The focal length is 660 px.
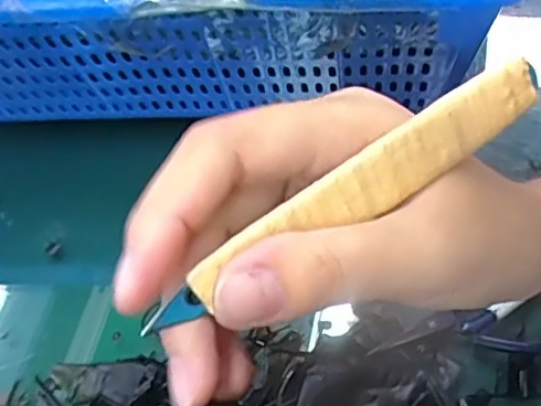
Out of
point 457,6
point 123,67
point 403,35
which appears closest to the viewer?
point 457,6

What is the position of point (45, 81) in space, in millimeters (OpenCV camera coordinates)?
(-116, -63, 365)

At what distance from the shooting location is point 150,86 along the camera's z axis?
0.37m

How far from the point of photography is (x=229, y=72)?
34.9 cm

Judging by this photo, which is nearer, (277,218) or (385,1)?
(277,218)

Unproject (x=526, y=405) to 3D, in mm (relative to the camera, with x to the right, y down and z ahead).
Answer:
(113, 89, 279)

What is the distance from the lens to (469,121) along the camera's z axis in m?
0.16

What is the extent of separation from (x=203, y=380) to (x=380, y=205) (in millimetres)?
60

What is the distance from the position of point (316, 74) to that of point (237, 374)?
0.21 metres

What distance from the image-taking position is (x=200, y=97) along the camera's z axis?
0.38 m

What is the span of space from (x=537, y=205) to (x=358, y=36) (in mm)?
158

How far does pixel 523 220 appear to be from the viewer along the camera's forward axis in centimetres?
17.5

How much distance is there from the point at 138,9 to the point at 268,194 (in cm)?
15.1

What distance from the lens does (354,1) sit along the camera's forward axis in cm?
27.3

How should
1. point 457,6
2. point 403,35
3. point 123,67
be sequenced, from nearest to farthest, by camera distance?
point 457,6 → point 403,35 → point 123,67

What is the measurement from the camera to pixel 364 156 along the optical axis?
0.16 m

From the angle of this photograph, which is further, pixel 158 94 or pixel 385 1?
pixel 158 94

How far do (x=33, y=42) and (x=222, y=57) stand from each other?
0.292ft

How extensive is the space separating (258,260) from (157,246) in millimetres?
22

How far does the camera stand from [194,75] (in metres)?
0.35

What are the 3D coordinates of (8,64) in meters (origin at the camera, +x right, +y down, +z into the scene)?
(-0.130, -0.068, 0.351)

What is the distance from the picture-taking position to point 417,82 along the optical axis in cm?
34.7

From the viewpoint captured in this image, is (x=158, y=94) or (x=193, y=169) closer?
(x=193, y=169)
